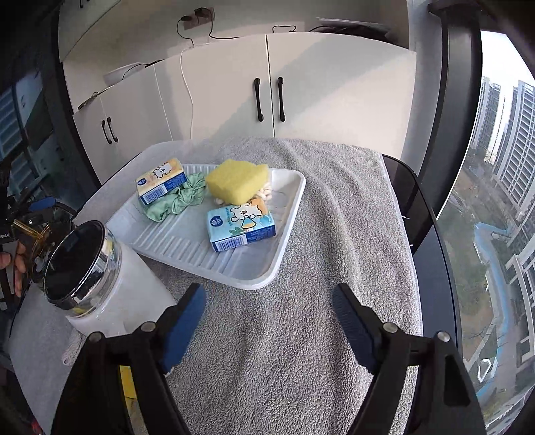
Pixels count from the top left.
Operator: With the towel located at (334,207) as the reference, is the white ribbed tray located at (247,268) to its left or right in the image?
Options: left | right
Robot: left
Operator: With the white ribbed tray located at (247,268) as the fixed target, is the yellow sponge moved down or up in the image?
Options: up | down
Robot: down
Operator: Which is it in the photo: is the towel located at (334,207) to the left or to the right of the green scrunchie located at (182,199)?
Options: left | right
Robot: right
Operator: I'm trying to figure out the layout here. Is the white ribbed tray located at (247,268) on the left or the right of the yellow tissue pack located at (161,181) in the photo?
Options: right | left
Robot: right
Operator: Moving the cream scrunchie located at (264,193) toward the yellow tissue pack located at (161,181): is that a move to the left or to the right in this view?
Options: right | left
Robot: left
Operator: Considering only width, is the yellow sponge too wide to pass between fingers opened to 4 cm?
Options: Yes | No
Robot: Yes
